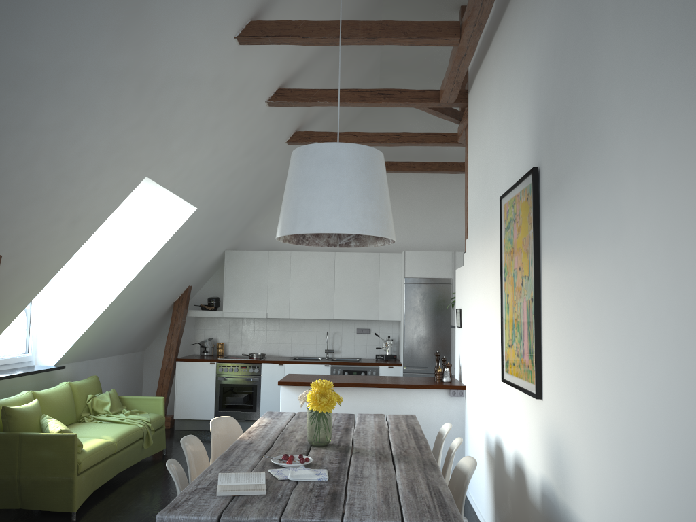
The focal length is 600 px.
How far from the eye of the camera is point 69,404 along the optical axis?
5620 millimetres

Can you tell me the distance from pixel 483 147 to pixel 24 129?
3159 mm

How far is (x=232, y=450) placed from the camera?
10.7ft

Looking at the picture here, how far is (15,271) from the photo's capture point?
4.21 metres

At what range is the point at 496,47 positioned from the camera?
14.0 ft

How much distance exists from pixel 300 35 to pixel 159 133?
1255mm

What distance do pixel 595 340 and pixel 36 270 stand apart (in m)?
3.88

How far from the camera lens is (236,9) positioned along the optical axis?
409 centimetres

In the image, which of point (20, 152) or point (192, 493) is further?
point (20, 152)

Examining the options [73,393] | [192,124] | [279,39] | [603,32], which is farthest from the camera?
[73,393]

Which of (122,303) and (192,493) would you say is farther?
(122,303)

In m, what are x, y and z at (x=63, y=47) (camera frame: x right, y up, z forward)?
(-1.44, 1.08, 3.04)

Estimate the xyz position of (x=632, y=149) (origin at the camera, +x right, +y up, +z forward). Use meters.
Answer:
(0.95, 0.37, 2.01)

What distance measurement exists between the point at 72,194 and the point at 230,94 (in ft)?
5.03

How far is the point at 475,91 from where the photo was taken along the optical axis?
5115 millimetres

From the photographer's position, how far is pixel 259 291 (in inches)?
320

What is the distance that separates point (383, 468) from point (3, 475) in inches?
124

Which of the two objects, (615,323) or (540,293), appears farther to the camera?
(540,293)

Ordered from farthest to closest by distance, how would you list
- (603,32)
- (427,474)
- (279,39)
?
(279,39)
(427,474)
(603,32)

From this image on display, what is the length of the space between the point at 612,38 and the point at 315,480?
2.17m

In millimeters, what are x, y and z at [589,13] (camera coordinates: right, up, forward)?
(975, 1000, 2433)

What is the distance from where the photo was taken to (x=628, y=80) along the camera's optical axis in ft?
6.74

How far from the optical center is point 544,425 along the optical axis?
2957mm
